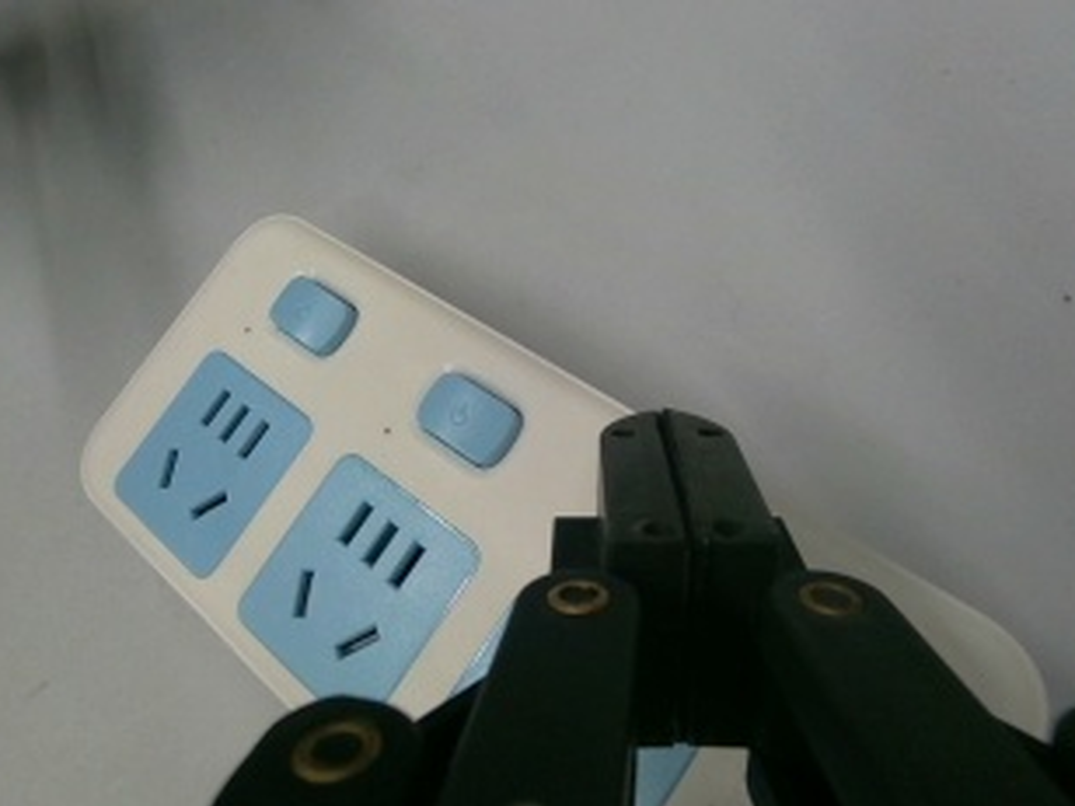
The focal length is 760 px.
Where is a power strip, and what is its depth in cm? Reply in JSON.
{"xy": [340, 462], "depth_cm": 13.3}
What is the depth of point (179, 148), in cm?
22.2
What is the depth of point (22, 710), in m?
0.175
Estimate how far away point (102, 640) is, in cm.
17.4
